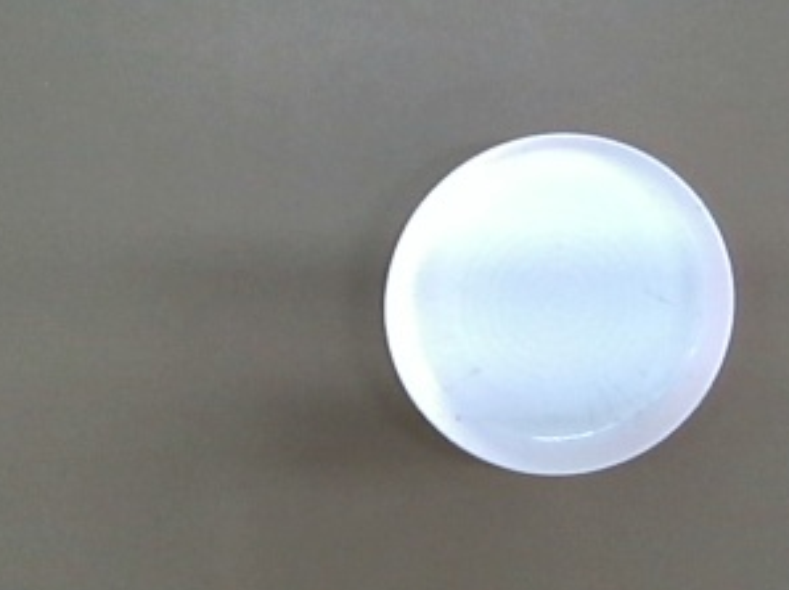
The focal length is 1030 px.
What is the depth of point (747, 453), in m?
0.572
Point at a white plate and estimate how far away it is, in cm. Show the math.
Location: (559, 279)
Opposite edges: (437, 426), (682, 181)
Span in the image = sqrt((682 - 437)^2 + (426 - 181)^2) = 346 px
Actual span: about 18.5 cm
Depth = focal length * actual span / span in the image = 1030 * 18.5 / 346 = 55.1 cm
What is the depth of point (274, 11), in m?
0.536
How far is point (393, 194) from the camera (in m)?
0.550
